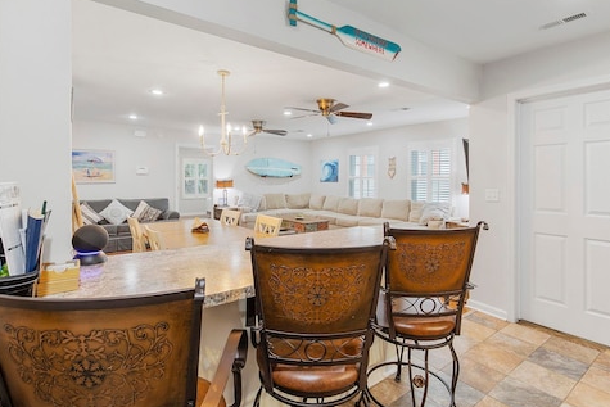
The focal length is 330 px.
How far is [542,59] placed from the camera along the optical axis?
9.18 ft

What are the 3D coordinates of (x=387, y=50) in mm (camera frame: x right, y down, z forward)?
(594, -1115, 2304)

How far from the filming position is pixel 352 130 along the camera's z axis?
7.53 m

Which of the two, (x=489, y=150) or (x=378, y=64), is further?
(x=489, y=150)

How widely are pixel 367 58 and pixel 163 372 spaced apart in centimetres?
213

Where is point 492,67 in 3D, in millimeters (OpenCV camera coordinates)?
(1825, -1338, 3125)

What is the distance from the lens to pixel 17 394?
71cm

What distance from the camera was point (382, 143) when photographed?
743 cm

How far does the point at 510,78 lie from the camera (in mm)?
3012

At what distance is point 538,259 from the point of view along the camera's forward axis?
3.04 meters

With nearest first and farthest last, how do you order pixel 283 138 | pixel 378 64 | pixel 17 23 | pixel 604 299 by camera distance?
pixel 17 23, pixel 378 64, pixel 604 299, pixel 283 138

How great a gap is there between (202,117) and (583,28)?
530 cm

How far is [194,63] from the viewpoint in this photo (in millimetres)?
3068

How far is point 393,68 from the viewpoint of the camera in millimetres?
2417

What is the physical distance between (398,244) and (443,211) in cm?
503

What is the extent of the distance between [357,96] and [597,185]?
2756 millimetres

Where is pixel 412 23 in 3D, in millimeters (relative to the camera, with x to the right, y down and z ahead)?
(784, -1315, 2303)

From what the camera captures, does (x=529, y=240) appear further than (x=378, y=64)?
Yes

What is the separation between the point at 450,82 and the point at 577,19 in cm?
92

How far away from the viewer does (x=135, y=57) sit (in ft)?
9.54

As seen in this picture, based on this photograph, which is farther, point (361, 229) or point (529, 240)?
point (529, 240)

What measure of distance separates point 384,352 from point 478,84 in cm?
267

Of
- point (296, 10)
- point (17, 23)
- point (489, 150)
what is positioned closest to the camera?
point (17, 23)
